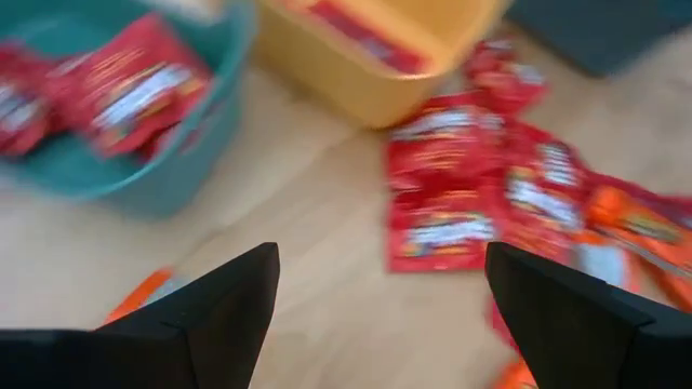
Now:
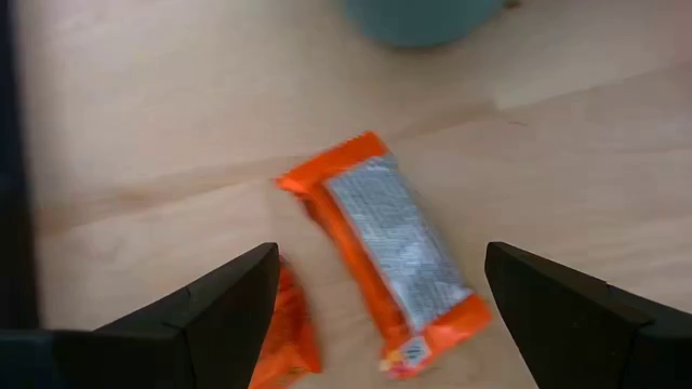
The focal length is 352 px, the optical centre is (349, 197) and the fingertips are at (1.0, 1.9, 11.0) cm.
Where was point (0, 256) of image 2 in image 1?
out of view
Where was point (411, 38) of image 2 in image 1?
[164, 208]
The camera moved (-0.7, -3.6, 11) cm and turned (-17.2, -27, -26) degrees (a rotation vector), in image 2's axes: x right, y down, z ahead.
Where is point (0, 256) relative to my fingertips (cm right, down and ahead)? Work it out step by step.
In image 1: out of view, so can't triangulate
Depth by eye ≈ 14.7 cm
Right of the camera ≈ -14.8 cm
Down from the camera ≈ 2.5 cm
From the fingertips = (right, down, depth) - fingertips = (-14.8, 2.5, 14.7) - (1.0, 1.9, 11.0) = (-15.8, 0.6, 3.7) cm
Is that point where the fingertips would close? no
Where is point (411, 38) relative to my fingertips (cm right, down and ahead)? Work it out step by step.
In image 1: (164, 208)
Lens distortion: small
Without the rotation = (164, 208) rotated by (17.2, 27, 26) degrees = (372, 64)
Parallax in x = 372 - 411 = -39 px
Pixels from centre = 372 - 349 = 23 px
Depth = (focal length × move right - pixels from centre × move ahead) / parallax = (352 × (-0.7) - 23 × 11) / (-39) = (-246.4 - 253) / (-39) = -499.4 / (-39) = 12.8 cm
Right of the camera = (x - centre x) × depth / focal length = (411 - 349) × 12.8 / 352 = 2.3 cm
Down from the camera = (y - centre y) × depth / focal length = (38 - 197) × 12.8 / 352 = -5.8 cm
From the fingertips = (right, down, depth) - fingertips = (2.3, -5.8, 12.8) - (1.0, 1.9, 11.0) = (1.3, -7.7, 1.8) cm
Is that point where the fingertips would close? no
